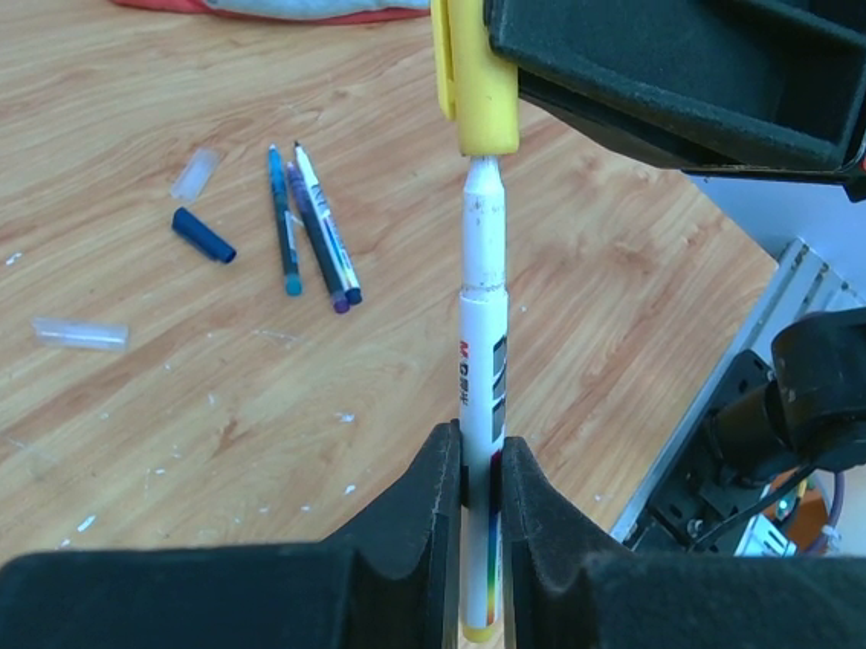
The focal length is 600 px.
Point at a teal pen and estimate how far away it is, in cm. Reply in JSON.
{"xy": [278, 182], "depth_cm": 39.7}
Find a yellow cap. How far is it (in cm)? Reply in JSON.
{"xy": [474, 80], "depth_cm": 10.0}
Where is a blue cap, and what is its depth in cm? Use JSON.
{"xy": [187, 222], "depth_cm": 35.4}
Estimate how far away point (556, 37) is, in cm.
9.6
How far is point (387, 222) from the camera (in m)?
0.43
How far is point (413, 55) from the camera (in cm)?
52.3
